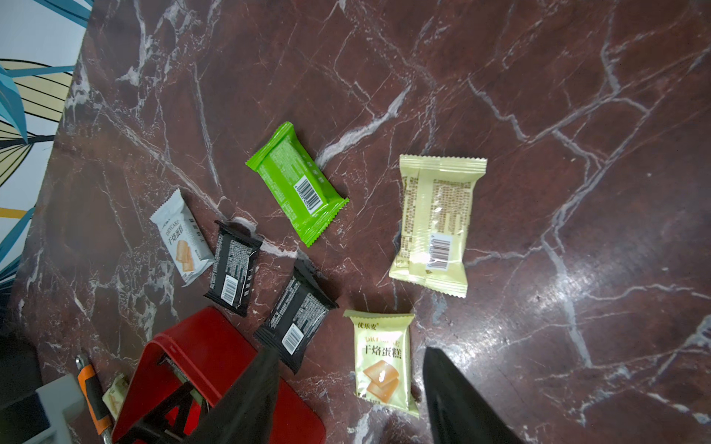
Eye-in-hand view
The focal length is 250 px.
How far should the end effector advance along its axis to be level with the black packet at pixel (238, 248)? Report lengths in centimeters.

around 13.7 cm

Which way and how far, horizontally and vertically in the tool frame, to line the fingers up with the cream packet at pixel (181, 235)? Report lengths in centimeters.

left 17.7 cm and down 4.3 cm

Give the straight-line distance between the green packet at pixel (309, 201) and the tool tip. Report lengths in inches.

around 5.1 in

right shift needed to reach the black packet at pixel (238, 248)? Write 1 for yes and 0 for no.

0

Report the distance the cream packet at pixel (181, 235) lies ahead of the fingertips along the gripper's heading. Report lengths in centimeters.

around 16.2 cm

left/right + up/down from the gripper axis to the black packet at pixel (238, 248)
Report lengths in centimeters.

left 10.7 cm and down 4.2 cm

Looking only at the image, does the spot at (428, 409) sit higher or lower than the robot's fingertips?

lower

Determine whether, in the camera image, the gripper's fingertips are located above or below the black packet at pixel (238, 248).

below

